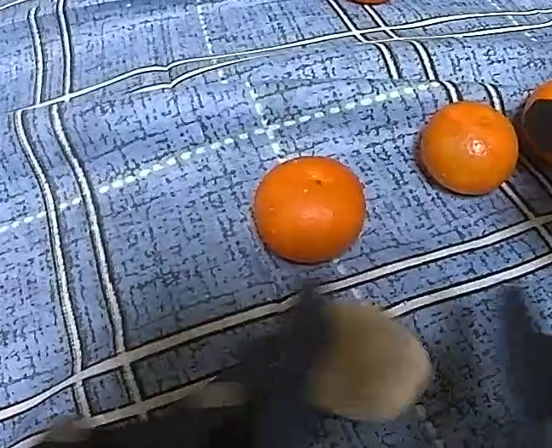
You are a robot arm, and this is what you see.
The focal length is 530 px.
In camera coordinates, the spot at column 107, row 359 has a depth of 14.8cm.
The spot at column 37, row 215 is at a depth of 18.3cm.
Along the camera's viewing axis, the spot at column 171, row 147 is 18.8cm out.
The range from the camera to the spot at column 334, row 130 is 19.0cm.
